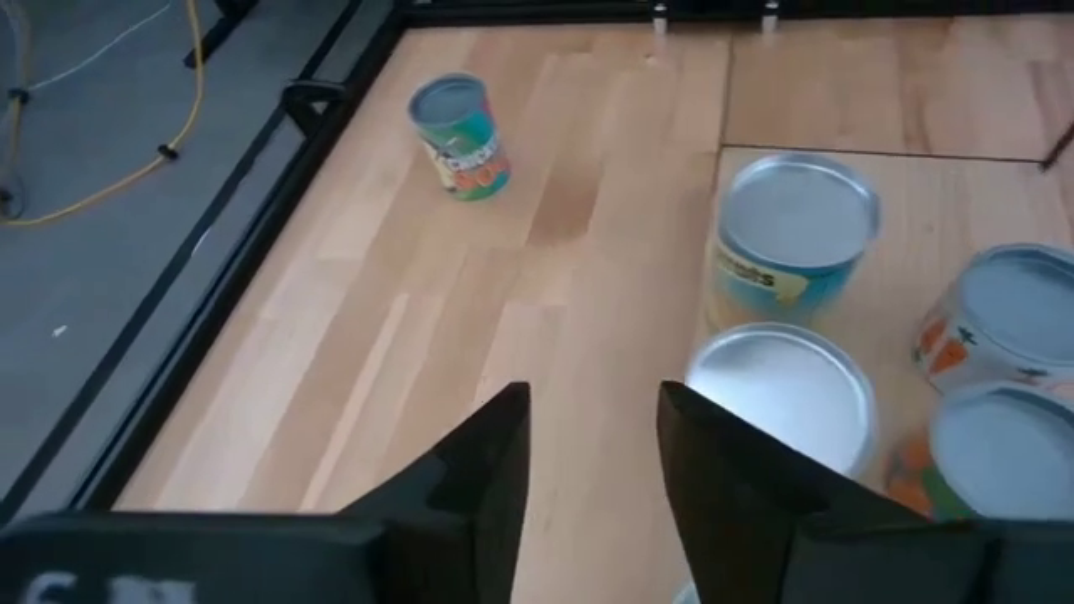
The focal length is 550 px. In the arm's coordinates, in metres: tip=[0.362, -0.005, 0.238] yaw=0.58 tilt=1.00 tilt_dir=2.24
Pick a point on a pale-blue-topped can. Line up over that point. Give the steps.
Pale-blue-topped can: pixel (799, 207)
Where the gripper would land: (625, 600)
Offset right in the image ≈ 0.097 m
Offset up in the image ≈ 0.137 m
Image right, in the arm's axes = (cos(yaw), sin(yaw)) = (cos(0.58), sin(0.58)) = (0.836, 0.548)
Image up, in the arm's axes = (-sin(yaw), cos(yaw)) = (-0.548, 0.836)
Move = offset right × image right + offset up × image up = 0.097 × (0.836, 0.548) + 0.137 × (-0.548, 0.836) = (0.006, 0.168) m
Goal = tip + move = (0.362, -0.005) + (0.006, 0.168) = (0.368, 0.163) m
Length of the move = √(0.006² + 0.168²) = 0.168 m
Lined up to begin with (within 0.02 m)? 0.168 ≥ 0.02, so no
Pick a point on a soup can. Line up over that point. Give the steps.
Soup can: pixel (448, 101)
Where the gripper would land: (625, 600)
Offset right in the image ≈ -0.108 m
Offset up in the image ≈ 0.349 m
Image right, in the arm's axes = (cos(yaw), sin(yaw)) = (cos(0.58), sin(0.58)) = (0.836, 0.548)
Image up, in the arm's axes = (-sin(yaw), cos(yaw)) = (-0.548, 0.836)
Move = offset right × image right + offset up × image up = -0.108 × (0.836, 0.548) + 0.349 × (-0.548, 0.836) = (-0.282, 0.233) m
Goal = tip + move = (0.362, -0.005) + (-0.282, 0.233) = (0.080, 0.228) m
Length of the move = √((-0.282)² + 0.233²) = 0.366 m
Lined up to begin with (within 0.02 m)? 0.366 ≥ 0.02, so no
